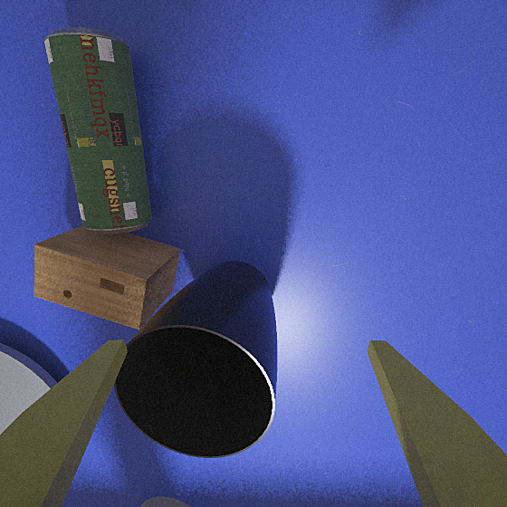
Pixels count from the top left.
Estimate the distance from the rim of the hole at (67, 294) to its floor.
Approximately 0.5 centimetres
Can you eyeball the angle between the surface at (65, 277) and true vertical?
Approximately 90 deg
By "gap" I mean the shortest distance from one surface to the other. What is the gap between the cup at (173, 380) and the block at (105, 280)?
Approximately 1.6 centimetres
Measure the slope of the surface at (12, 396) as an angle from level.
Approximately 0 deg
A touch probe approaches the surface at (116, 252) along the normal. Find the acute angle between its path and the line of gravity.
Approximately 90 deg
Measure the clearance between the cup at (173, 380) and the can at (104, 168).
Approximately 5.9 centimetres
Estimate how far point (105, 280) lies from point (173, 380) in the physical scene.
Approximately 9.1 centimetres
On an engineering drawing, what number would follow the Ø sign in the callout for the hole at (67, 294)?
Approximately 0.7 centimetres
